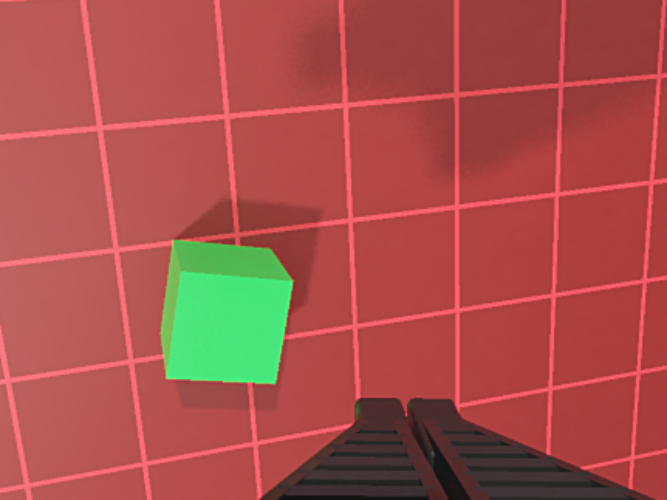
> What distance separates the cube at x=223, y=313 from the camera? Reply in plain English.
It's about 17.5 centimetres away.
> Range to pixel x=56, y=378? Reply in plain English.
Looks like 19.6 centimetres.
> how far away is pixel x=322, y=392 from the camera in this shot
Reply in plain English.
It's 22.1 centimetres away.
> Tell me the distance from the viewpoint to pixel x=523, y=129. Reply in plain English.
I'd say 21.5 centimetres.
> Pixel x=302, y=324 is how far from the camera? Reply in plain English.
Roughly 21.3 centimetres.
> Between the cube at x=223, y=313 and pixel x=322, y=392, how far is it? Reply in plain English.
I get 5.9 centimetres.
